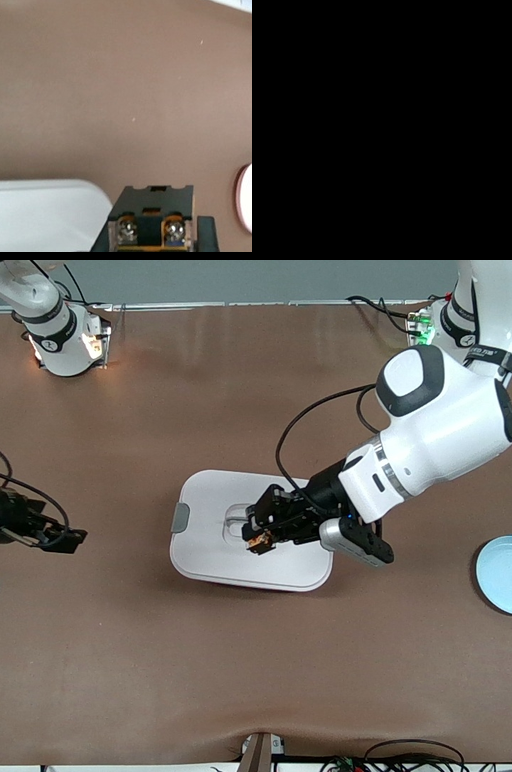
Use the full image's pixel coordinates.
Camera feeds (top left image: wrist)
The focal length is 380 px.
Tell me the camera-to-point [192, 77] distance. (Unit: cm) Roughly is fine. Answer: 81
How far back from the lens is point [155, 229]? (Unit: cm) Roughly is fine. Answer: 12
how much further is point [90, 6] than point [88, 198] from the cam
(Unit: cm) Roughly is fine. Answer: 21
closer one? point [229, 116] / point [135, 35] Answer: point [135, 35]
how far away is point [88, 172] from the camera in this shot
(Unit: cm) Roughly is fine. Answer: 62
